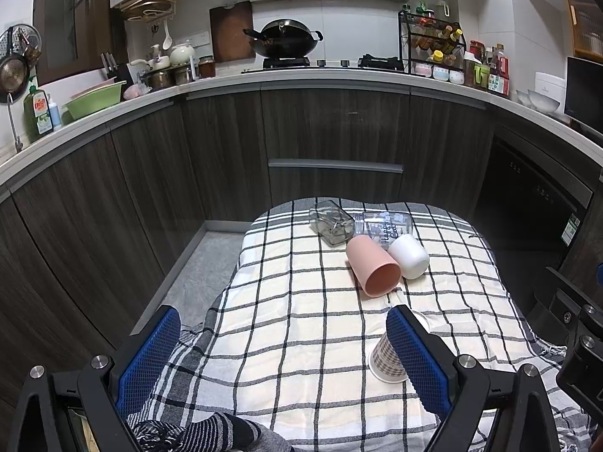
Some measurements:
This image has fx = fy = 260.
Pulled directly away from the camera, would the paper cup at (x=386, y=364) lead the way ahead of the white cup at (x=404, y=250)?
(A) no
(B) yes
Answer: A
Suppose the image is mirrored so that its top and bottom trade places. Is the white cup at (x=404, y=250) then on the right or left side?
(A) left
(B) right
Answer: B
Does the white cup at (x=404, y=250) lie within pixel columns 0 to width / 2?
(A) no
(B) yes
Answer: A
